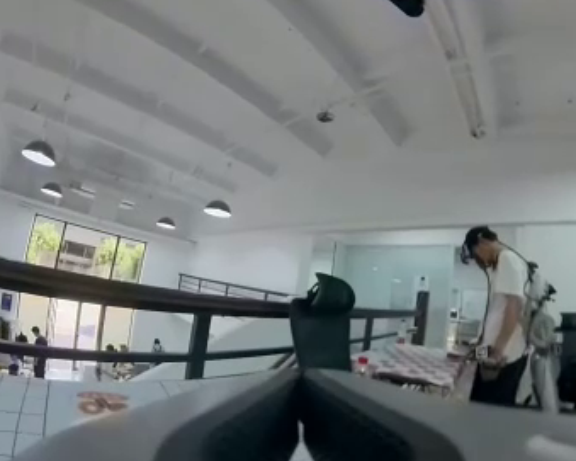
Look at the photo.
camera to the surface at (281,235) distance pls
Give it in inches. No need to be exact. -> 187
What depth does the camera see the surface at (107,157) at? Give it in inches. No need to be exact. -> 177
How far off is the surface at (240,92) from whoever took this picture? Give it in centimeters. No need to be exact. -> 310
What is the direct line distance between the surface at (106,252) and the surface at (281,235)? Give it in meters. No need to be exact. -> 3.86
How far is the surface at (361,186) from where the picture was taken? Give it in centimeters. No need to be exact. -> 385
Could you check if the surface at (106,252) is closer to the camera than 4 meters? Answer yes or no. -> No.
